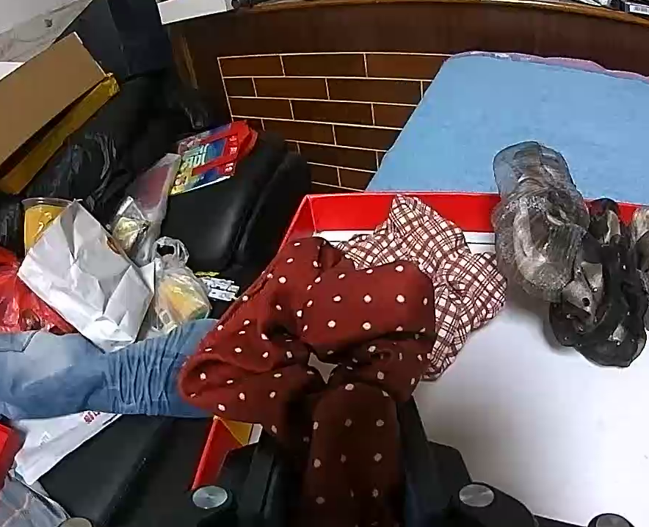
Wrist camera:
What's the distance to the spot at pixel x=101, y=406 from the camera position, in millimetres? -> The depth is 595 mm.
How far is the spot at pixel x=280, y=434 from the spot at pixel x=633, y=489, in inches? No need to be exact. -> ~5 in
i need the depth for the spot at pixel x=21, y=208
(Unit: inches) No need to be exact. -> The camera is 26 in from the spot at pixel x=21, y=208.
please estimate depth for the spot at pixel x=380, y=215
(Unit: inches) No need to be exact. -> Estimated at 9 in.
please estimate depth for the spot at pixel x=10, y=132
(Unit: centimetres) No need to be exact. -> Roughly 62 cm.
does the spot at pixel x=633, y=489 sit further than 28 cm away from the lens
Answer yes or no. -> no
